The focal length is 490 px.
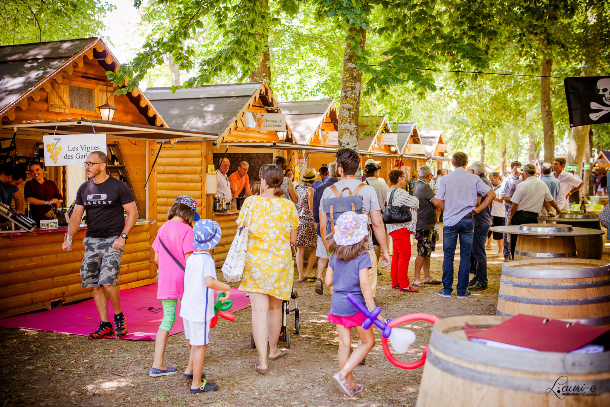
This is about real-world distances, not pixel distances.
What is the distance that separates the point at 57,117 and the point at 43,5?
9.04 meters

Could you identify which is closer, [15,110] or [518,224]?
[15,110]

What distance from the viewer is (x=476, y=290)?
24.4ft

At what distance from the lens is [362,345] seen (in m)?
3.62

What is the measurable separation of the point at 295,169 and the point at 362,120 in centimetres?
429

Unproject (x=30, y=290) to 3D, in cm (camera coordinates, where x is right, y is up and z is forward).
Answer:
(-348, -110, 625)

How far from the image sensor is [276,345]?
467 cm

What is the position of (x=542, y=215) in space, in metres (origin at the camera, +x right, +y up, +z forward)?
(4.10, -0.21, 8.52)

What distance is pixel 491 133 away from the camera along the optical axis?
746 inches

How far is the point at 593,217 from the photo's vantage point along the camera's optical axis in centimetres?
709

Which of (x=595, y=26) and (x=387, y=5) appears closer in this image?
(x=387, y=5)

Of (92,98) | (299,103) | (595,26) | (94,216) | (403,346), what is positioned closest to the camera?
(403,346)

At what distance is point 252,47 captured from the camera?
8281 millimetres

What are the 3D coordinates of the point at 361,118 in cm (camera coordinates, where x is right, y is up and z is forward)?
(205, 308, 1780)

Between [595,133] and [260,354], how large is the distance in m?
25.8

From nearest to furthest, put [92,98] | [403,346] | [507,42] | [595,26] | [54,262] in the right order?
1. [403,346]
2. [54,262]
3. [92,98]
4. [507,42]
5. [595,26]

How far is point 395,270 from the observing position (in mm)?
7645

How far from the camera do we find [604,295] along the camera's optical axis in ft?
9.31

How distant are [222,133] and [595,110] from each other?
6.29m

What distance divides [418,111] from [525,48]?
3633 centimetres

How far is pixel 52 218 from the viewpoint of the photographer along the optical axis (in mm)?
7254

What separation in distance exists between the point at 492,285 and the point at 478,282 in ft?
1.66
